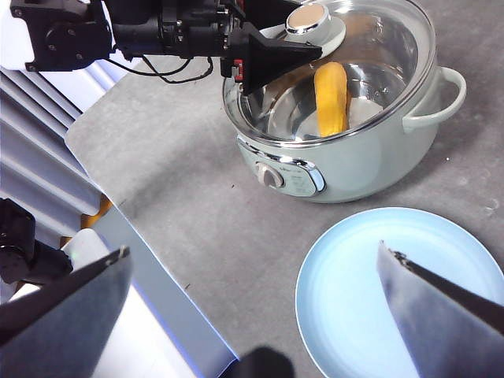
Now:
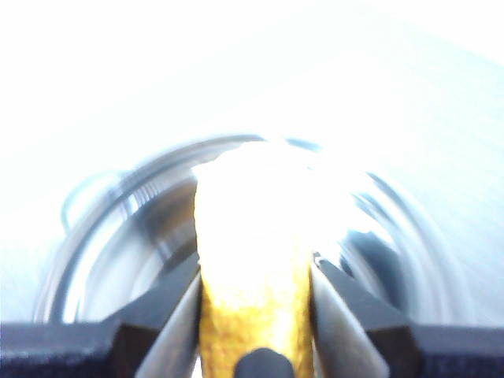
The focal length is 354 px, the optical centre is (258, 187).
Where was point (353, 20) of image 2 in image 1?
out of view
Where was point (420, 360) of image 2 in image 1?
on the gripper
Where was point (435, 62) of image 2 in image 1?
out of view
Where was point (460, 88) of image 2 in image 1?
out of view
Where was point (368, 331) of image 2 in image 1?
on the gripper
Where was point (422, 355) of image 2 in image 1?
on the gripper
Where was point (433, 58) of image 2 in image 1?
out of view
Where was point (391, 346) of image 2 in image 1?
on the gripper
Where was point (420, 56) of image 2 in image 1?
out of view
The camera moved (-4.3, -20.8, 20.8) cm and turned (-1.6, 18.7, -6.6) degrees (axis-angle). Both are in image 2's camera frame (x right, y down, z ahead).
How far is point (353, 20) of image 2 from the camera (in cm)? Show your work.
Same point in image 1: out of view, so can't triangulate
Depth by eye ~ 52.3 cm
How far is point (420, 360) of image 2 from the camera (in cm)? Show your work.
Same point in image 1: it moves with the camera, so can't triangulate
Depth by eye ~ 7.2 cm
